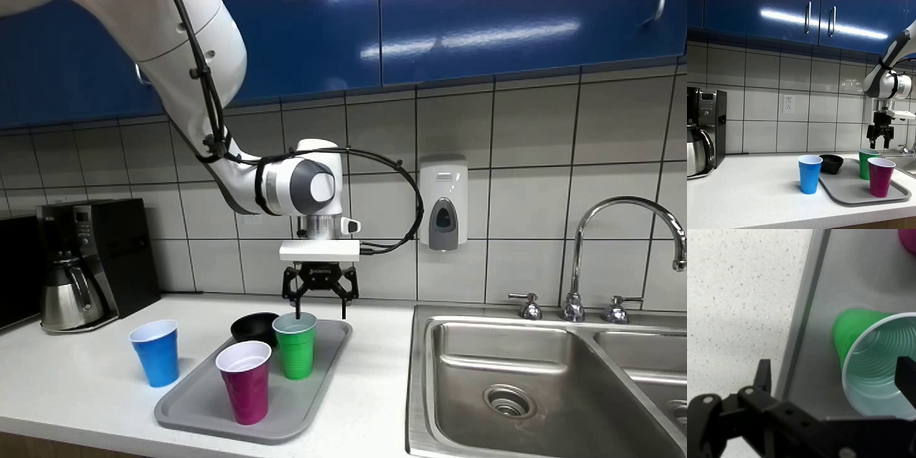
est. distance the spot at pixel (819,393) to the spot at pixel (885,260) (cm): 19
measured depth of the spot at pixel (885,260) (cm): 27
camera-to-spot at pixel (877,242) distance (cm): 26
range to the spot at pixel (780,268) (cm): 26
